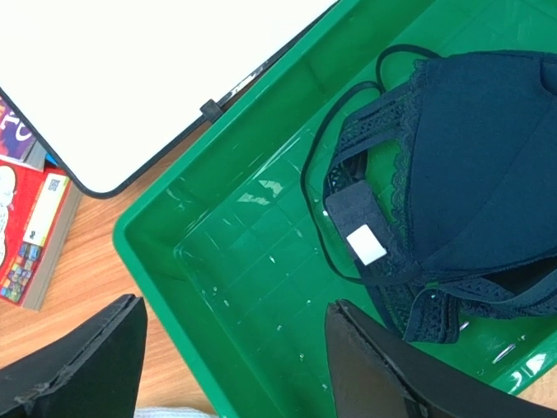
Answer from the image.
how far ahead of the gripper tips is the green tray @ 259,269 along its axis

Close to 153 mm.

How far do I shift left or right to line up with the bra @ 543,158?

166 mm to the right, more or less.

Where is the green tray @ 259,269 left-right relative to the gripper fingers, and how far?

About 19 mm to the right.

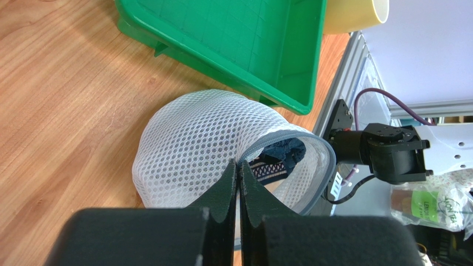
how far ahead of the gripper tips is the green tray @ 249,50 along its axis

Close to 215 mm.

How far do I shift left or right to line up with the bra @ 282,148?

33 mm to the right, more or less.

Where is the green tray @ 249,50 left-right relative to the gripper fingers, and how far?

About 13 mm to the right.

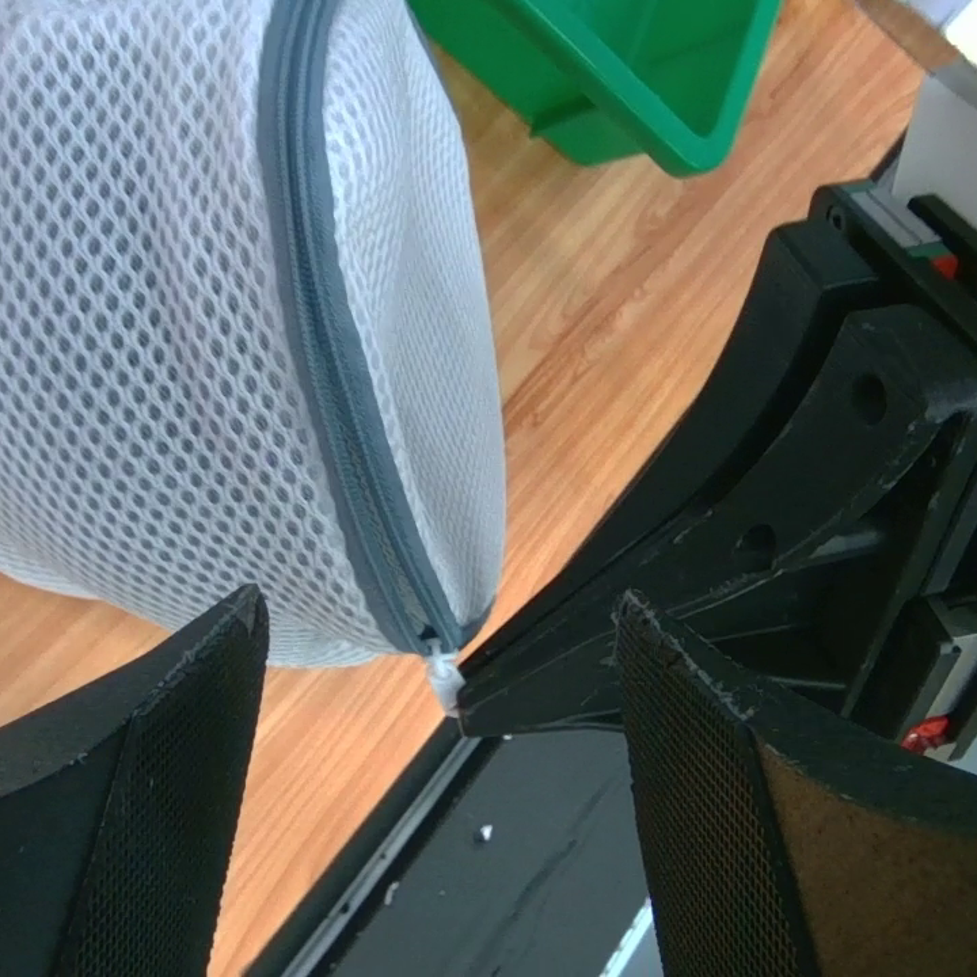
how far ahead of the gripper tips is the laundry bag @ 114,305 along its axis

Close to 42 mm.

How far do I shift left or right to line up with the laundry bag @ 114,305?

57 mm to the left, more or less.

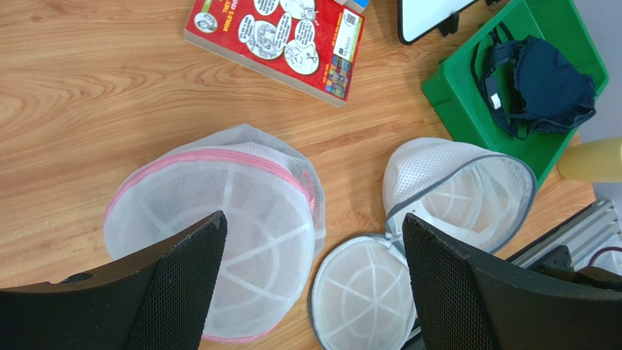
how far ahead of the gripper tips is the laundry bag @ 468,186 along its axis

Close to 159 mm.

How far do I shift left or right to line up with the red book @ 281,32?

42 mm to the left, more or less.

